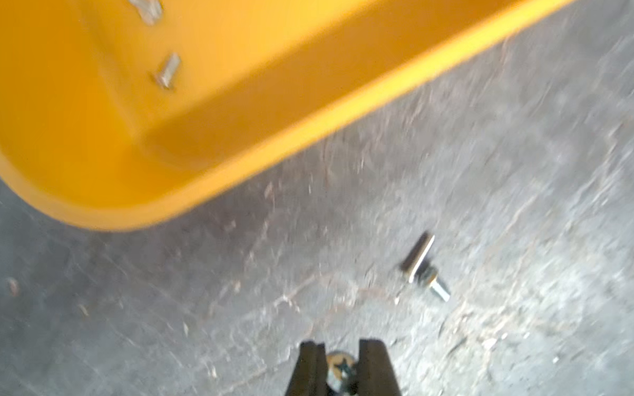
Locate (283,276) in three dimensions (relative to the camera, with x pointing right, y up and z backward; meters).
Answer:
(-0.016, -0.035, -0.179)

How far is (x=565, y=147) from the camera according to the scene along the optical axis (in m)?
0.161

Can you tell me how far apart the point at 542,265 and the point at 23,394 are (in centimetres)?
26.5

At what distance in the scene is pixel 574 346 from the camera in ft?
0.547

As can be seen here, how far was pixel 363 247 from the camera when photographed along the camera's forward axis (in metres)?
0.173

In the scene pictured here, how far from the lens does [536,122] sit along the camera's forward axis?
0.161 meters

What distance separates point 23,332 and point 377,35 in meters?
0.227

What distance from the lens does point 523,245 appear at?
166 mm

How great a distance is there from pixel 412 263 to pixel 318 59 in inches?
4.04

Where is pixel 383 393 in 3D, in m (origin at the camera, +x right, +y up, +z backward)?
(0.014, -0.038, -0.077)

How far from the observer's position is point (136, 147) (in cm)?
17.1

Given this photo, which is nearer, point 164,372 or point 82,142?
point 82,142

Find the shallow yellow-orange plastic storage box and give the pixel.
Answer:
(134, 196)

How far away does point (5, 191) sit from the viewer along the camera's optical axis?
0.627ft

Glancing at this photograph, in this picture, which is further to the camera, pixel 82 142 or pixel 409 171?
pixel 409 171

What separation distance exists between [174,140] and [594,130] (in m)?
0.202

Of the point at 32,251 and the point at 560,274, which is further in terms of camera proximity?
the point at 32,251

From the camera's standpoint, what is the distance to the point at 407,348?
0.175m
